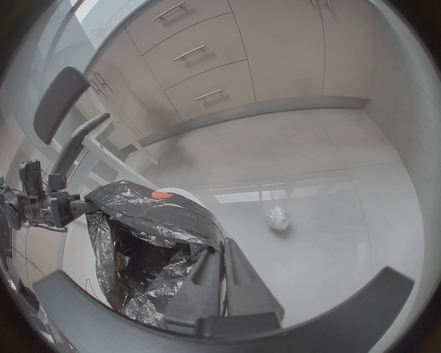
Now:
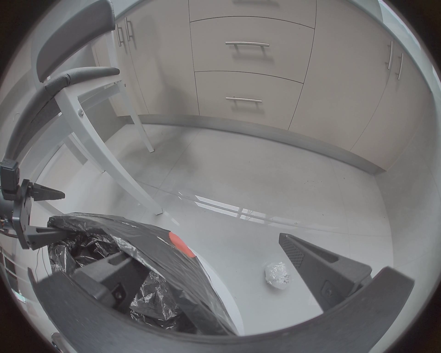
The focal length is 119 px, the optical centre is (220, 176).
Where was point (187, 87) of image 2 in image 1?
[164, 104]
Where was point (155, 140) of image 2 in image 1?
[157, 154]
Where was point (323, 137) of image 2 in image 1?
[289, 93]
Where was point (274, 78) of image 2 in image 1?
[223, 67]
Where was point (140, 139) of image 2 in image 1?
[146, 159]
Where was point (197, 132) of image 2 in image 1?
[187, 135]
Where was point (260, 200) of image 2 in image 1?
[249, 166]
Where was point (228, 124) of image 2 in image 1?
[208, 119]
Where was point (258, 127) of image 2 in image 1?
[233, 110]
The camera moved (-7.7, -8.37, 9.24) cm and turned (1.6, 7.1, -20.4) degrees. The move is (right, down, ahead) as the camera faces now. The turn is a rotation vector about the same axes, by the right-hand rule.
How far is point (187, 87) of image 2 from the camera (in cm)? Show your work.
In image 1: (164, 104)
Lens distortion: too large to triangulate
Depth ≈ 47.5 cm
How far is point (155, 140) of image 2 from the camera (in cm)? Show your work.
In image 1: (157, 154)
Lens distortion: too large to triangulate
Depth ≈ 65.9 cm
